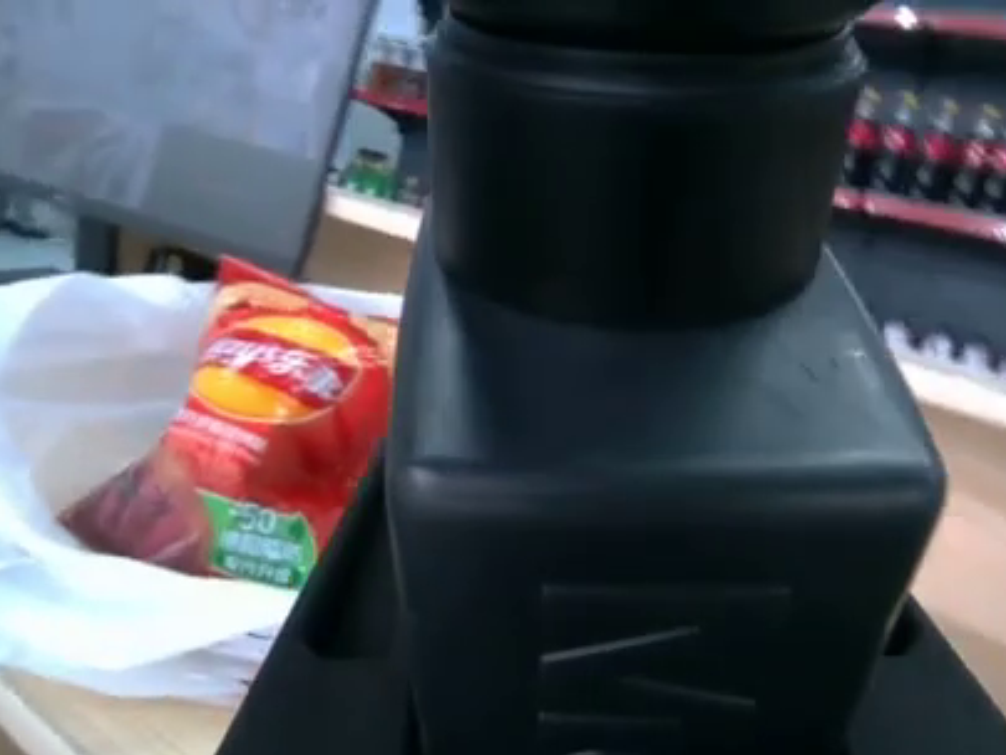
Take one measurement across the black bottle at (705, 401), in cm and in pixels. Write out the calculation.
Actual size ≈ 3.8 cm
Endpoints: (396, 401), (910, 401)
Size in pixels = 910 - 396 = 514 px
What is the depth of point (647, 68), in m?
0.055
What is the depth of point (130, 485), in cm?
34.5
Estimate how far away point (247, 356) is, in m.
0.371
